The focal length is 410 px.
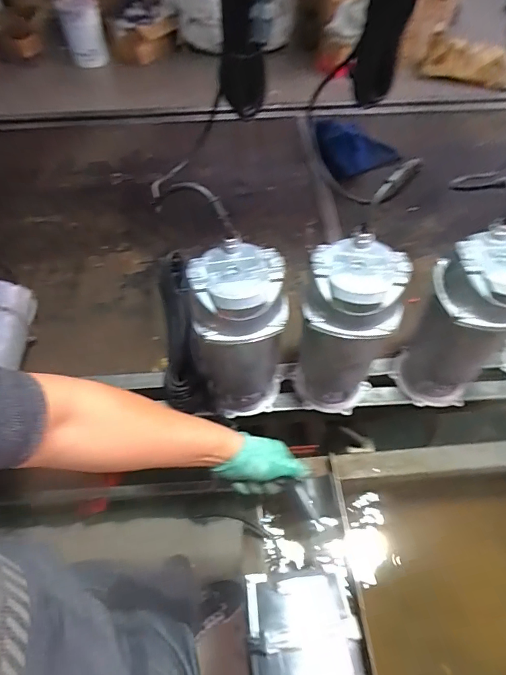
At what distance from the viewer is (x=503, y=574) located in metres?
0.690

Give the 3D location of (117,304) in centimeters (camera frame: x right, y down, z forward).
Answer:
(-30.2, -7.1, 90.7)

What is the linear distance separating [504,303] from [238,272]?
0.333 meters

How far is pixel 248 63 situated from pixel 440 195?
2.040ft

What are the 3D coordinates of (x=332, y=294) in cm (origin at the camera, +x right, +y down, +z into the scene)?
(9.9, -5.3, 51.5)

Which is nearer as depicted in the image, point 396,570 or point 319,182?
point 396,570

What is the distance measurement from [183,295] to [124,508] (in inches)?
37.92

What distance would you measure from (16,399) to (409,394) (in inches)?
25.20

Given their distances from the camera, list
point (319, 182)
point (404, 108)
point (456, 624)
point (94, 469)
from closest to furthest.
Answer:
1. point (94, 469)
2. point (456, 624)
3. point (319, 182)
4. point (404, 108)

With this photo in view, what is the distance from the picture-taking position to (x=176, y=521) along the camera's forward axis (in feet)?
4.647

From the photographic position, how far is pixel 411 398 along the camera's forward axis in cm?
74.7

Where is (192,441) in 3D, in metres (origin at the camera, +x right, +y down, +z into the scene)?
(-0.079, 0.135, 0.520)

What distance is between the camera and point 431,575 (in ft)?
2.386

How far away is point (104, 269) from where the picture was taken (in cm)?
98.3

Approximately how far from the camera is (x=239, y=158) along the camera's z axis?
126.0 centimetres

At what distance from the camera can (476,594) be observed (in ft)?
2.264

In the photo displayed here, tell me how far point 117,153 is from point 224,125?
14.32 inches

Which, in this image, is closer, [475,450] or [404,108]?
[475,450]

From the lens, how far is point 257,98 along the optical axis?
28.01 inches

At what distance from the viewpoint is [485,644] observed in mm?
653

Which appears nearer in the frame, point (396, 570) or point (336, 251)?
point (336, 251)

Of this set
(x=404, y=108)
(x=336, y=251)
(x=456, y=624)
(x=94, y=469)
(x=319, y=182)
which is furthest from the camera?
(x=404, y=108)

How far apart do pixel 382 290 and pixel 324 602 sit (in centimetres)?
37.5
